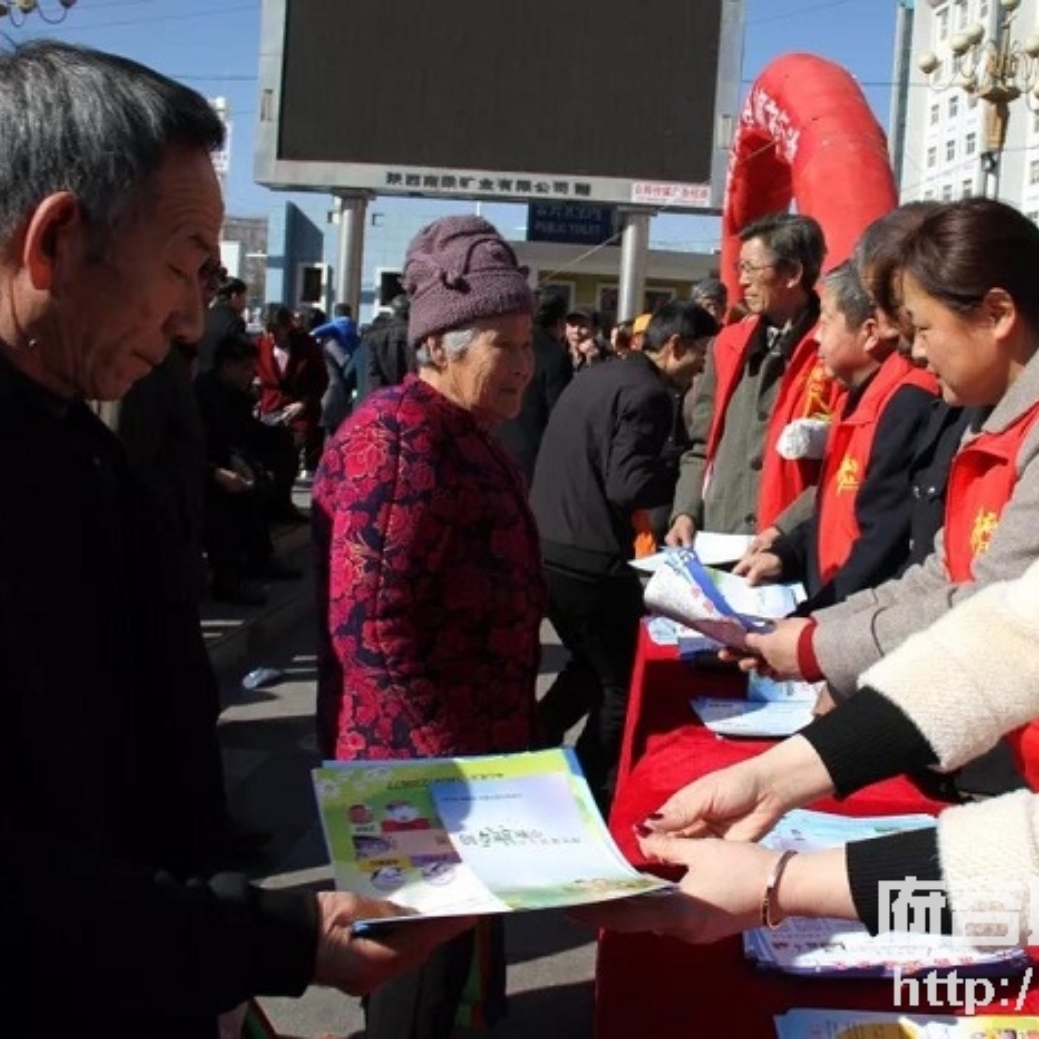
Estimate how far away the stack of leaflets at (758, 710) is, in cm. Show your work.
Opposite edges: (690, 703), (816, 708)
True size ≈ 23.9 cm
Apparent size = sqrt((816 - 690)^2 + (708 - 703)^2) = 126 px
Focal length ≈ 1310 px
Distance = focal length * true size / apparent size = 1310 * 23.9 / 126 = 248.5 cm
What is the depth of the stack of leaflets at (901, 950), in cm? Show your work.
Opposite edges: (742, 941), (1025, 954)
True size ≈ 32.9 cm
Apparent size = sqrt((1025 - 742)^2 + (954 - 941)^2) = 283 px
Distance = focal length * true size / apparent size = 1310 * 32.9 / 283 = 152.3 cm
